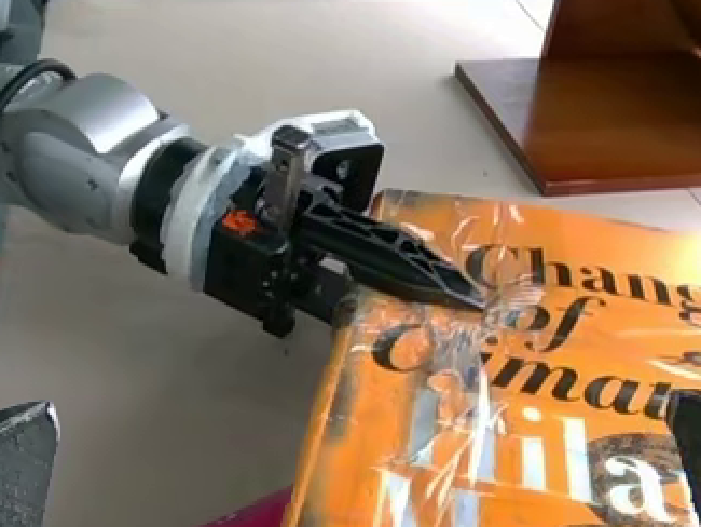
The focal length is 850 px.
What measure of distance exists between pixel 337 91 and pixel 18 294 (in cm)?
28.1

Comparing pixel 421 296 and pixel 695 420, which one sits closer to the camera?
pixel 695 420

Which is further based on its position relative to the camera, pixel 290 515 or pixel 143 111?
pixel 143 111

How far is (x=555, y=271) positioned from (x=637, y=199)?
0.19 metres

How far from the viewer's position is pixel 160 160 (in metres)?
0.33

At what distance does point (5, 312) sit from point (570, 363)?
24.3cm

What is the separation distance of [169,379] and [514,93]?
13.21 inches

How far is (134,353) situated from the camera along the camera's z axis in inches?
13.99

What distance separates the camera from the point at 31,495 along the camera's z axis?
0.09 meters

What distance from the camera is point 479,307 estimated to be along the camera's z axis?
30.6 cm

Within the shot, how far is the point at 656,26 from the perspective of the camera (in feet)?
2.09

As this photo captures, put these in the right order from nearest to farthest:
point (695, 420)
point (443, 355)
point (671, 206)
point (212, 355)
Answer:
point (695, 420), point (443, 355), point (212, 355), point (671, 206)

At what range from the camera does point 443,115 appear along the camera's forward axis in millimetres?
566

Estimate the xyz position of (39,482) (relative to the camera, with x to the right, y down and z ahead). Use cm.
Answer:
(-3.5, 2.5, 9.1)

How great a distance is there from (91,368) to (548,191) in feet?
0.90

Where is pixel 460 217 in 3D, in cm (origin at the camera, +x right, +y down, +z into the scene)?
(4.5, -1.8, 35.7)

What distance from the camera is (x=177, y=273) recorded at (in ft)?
1.06

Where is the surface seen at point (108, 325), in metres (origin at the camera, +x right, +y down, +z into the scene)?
(-0.107, 0.027, 0.368)

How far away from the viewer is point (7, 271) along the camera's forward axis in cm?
39.5

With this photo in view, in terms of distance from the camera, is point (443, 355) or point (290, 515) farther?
point (443, 355)

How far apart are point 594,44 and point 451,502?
47.9 centimetres

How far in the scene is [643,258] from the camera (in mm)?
339

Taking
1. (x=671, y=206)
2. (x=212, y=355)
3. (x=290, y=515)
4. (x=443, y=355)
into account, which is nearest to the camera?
(x=290, y=515)
